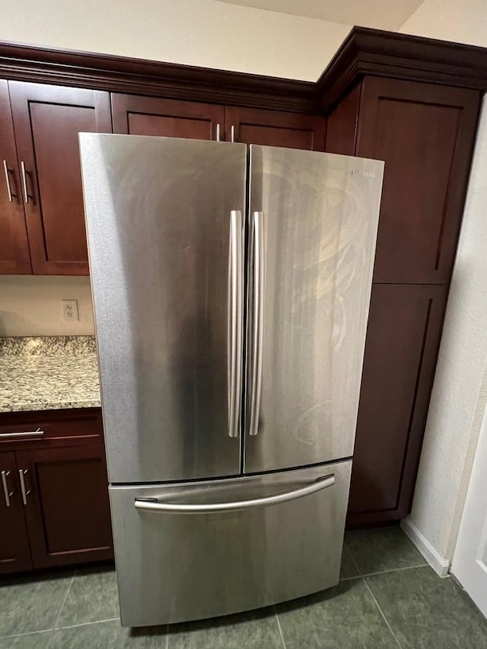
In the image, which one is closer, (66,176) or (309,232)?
(309,232)

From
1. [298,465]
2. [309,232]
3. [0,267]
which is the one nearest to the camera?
[309,232]

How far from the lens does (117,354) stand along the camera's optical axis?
99 cm

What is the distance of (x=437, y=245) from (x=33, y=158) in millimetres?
1820

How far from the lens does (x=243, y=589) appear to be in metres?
1.30

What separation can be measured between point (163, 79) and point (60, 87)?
43 centimetres

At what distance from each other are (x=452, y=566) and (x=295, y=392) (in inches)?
53.6

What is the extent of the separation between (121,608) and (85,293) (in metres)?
1.49

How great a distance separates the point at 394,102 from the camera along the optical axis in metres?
1.24

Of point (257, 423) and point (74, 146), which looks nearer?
point (257, 423)

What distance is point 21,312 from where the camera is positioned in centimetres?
177

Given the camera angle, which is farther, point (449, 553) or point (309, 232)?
point (449, 553)

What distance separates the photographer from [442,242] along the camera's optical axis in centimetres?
141

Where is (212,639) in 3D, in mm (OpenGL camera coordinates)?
(-129, -1291, -1283)

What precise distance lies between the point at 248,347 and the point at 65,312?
1307mm

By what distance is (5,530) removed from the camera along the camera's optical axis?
136cm

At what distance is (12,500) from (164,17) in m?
2.37

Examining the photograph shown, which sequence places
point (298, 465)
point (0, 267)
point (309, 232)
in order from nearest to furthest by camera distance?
point (309, 232)
point (298, 465)
point (0, 267)

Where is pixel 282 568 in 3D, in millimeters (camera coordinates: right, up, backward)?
(165, -1022, -1318)

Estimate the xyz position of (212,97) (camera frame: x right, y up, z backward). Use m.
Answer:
(-0.14, 1.03, -1.42)

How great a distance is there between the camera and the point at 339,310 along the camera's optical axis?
3.63ft

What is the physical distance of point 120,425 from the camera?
1.05m

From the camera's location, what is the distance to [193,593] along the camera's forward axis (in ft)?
4.10
